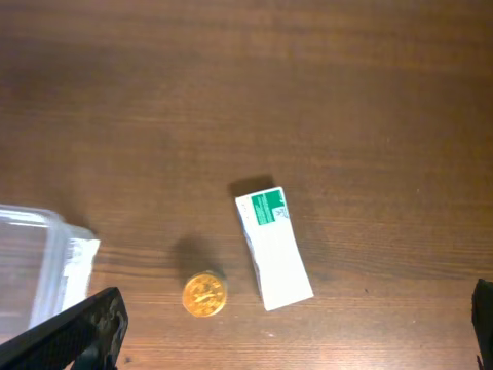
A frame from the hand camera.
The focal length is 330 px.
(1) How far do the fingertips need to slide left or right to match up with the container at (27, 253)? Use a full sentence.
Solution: The side-to-side move that centers the gripper on the container at (27, 253) is 0.27 metres to the left.
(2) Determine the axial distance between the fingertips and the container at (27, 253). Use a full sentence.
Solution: Counting only the direction the gripper points, the container at (27, 253) is ahead of the jaw tips by 0.21 metres.
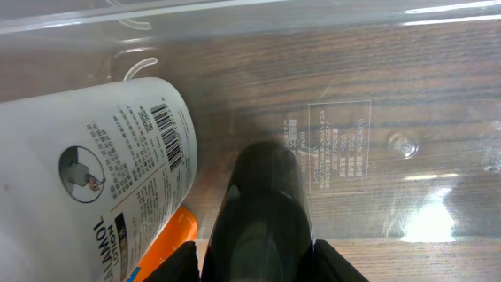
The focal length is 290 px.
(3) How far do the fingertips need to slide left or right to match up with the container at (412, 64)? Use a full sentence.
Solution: The side-to-side move that centers the gripper on the container at (412, 64) is 0.07 metres to the right.
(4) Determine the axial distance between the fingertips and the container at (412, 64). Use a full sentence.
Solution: Counting only the direction the gripper points, the container at (412, 64) is ahead of the jaw tips by 0.06 metres.
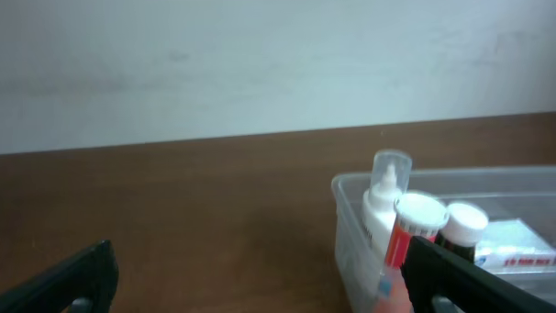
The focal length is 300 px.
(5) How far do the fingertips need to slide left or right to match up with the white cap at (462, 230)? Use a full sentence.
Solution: The side-to-side move that centers the gripper on the white cap at (462, 230) is 0.15 metres to the right.
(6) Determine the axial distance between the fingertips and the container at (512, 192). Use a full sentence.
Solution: Counting only the direction the gripper points, the container at (512, 192) is ahead of the jaw tips by 0.21 metres.
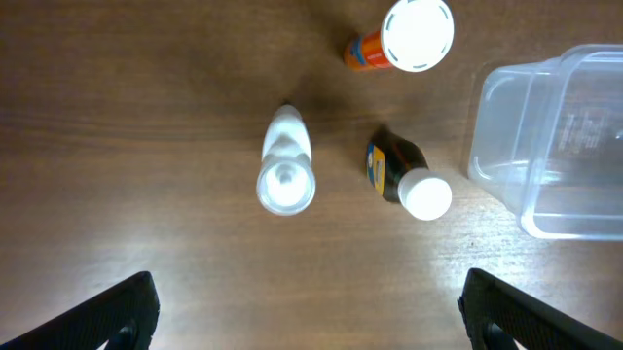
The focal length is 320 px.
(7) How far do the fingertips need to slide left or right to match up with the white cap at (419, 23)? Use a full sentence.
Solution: The side-to-side move that centers the gripper on the white cap at (419, 23) is 0.05 metres to the right.
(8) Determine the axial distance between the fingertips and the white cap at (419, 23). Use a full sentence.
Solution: Counting only the direction the gripper points, the white cap at (419, 23) is ahead of the jaw tips by 0.09 metres.
